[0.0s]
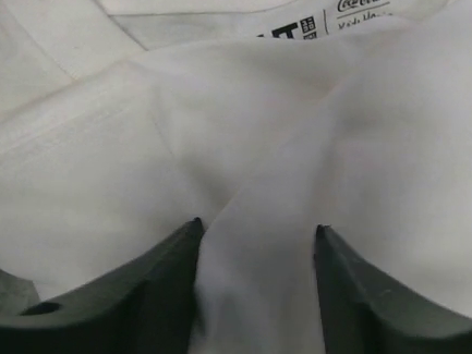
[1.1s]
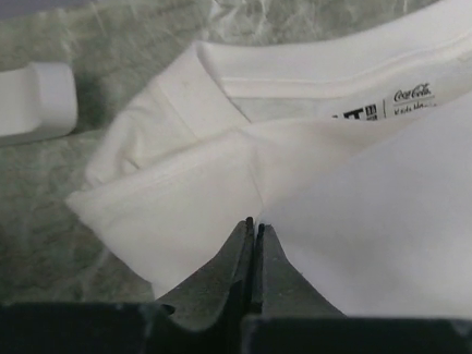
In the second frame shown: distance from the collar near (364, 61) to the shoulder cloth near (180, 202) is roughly 11 centimeters
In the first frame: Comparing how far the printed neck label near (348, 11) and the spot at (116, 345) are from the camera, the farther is the printed neck label near (348, 11).
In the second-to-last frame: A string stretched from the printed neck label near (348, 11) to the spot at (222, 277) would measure 10 centimeters.
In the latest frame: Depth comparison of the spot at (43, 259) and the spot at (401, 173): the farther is the spot at (43, 259).
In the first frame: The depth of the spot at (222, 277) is 14 centimeters.
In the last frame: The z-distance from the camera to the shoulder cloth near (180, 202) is 19 centimeters.
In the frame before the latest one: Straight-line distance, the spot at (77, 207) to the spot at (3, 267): 3 centimeters.
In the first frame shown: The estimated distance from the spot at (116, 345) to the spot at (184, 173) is 8 centimeters.
